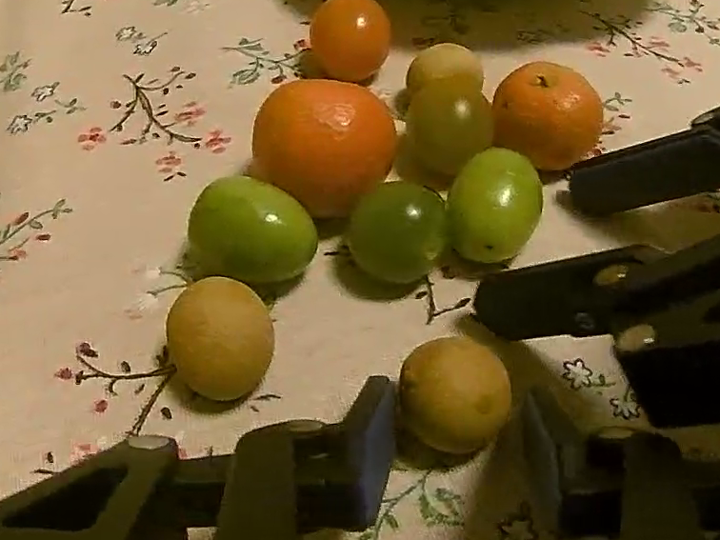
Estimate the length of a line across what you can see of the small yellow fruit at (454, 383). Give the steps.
True size ≈ 2.7 cm
Opposite edges: (450, 335), (462, 455)
Size in pixels = √((462 − 450)² + (455 − 335)²) = 121 px
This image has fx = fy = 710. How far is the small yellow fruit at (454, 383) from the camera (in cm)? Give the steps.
Distance from the camera = focal length × true size ÷ size in pixels = 710 × 2.7 ÷ 121 = 15.8 cm
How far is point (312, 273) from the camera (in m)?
0.19
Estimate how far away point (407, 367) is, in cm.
15.6
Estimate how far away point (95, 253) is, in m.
0.18
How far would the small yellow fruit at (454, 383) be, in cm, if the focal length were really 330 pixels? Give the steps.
Distance from the camera = focal length × true size ÷ size in pixels = 330 × 2.7 ÷ 121 = 7.4 cm
